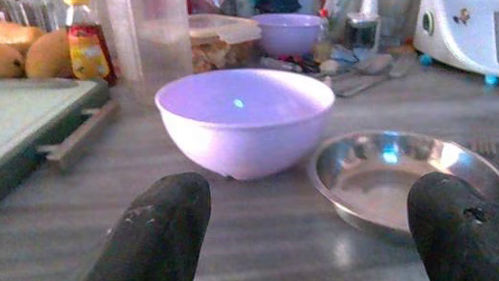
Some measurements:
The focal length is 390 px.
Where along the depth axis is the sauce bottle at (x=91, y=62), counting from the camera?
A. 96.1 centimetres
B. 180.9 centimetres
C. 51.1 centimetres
C.

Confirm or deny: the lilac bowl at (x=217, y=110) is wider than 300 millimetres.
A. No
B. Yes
A.

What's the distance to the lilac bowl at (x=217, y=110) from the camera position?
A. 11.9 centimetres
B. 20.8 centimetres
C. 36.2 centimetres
C.

